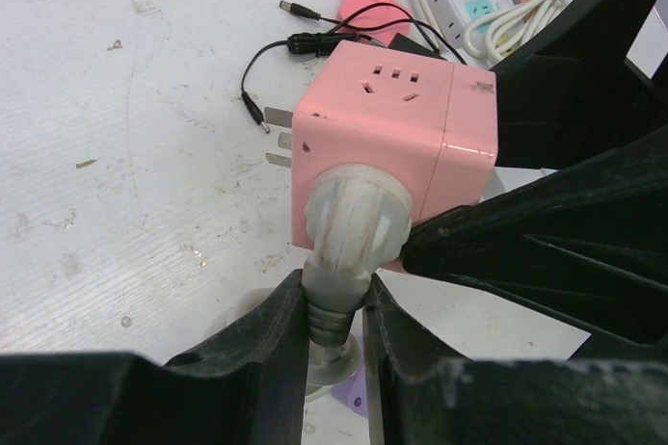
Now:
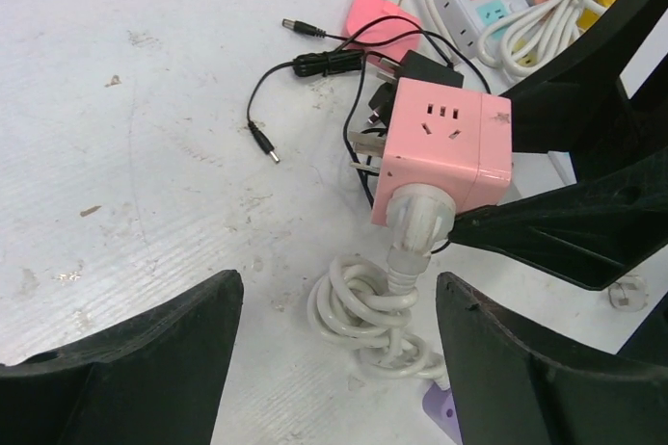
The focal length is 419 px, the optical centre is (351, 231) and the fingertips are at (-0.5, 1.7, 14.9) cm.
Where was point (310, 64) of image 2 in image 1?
[304, 42]
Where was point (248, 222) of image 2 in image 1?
[236, 187]
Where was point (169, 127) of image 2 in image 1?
[166, 92]
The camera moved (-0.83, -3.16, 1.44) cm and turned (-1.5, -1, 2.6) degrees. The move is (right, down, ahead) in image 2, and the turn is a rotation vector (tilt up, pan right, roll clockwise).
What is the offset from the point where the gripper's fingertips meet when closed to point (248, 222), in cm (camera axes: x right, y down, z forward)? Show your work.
Match in image 1: (236, 187)
Lens distortion: small
Corrected for the turn = (236, 187) rotated by (1.5, 1, -2.6) degrees = (241, 181)
Shift in y = 181 − 222 = -41 px
Pixels from centre = 181 − 231 = -50 px
Depth = (focal length × move down − pixels from centre × move ahead) ÷ shift = (419 × (-3.16) − (-50) × 1.44) ÷ (-41) = (-1324.04 − (-72)) ÷ (-41) = -1252.04 ÷ (-41) = 30.5 cm
Right of the camera = (x − centre x) × depth ÷ focal length = (248 − 351) × 30.5 ÷ 419 = -7.5 cm
Down from the camera = (y − centre y) × depth ÷ focal length = (222 − 231) × 30.5 ÷ 419 = -0.7 cm
Offset = (right, down, depth) − fingertips = (-7.5, -0.7, 30.5) − (-0.5, 1.7, 14.9) = (-7.0, -2.4, 15.6) cm
Between the fingers? no
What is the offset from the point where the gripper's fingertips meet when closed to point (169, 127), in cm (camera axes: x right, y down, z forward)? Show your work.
Match in image 1: (166, 92)
Lens distortion: small
Corrected for the turn = (166, 92) rotated by (1.5, 1, -2.6) degrees = (167, 89)
Shift in y = 89 − 127 = -38 px
Pixels from centre = 89 − 231 = -142 px
Depth = (focal length × move down − pixels from centre × move ahead) ÷ shift = (419 × (-3.16) − (-142) × 1.44) ÷ (-38) = (-1324.04 − (-204.48)) ÷ (-38) = -1119.56 ÷ (-38) = 29.5 cm
Right of the camera ≈ -13.0 cm
Down from the camera ≈ -7.4 cm
Offset = (right, down, depth) − fingertips = (-13.0, -7.4, 29.5) − (-0.5, 1.7, 14.9) = (-12.5, -9.1, 14.6) cm
Between the fingers? no
